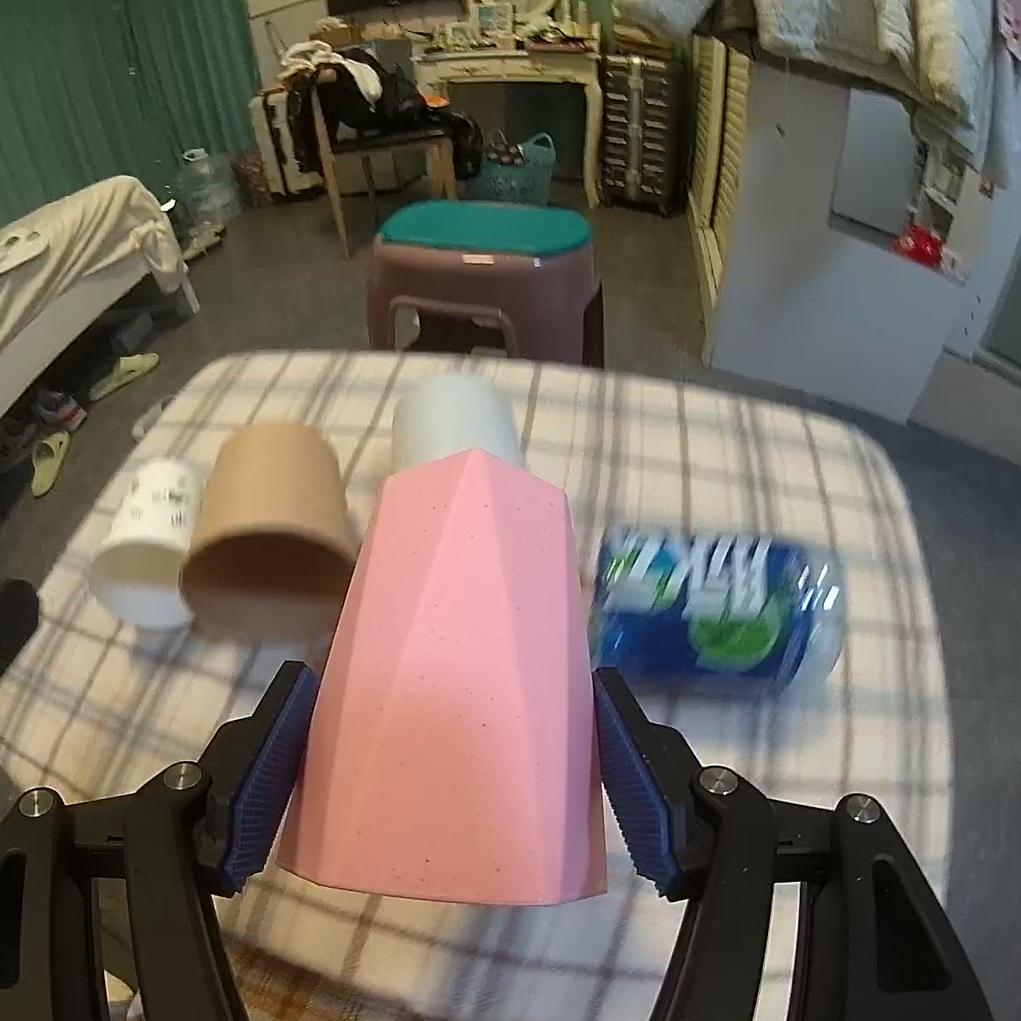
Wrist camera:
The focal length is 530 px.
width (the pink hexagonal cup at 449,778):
5.1 cm
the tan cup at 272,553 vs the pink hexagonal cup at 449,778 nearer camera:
the pink hexagonal cup
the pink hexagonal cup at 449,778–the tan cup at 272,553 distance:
23.3 cm
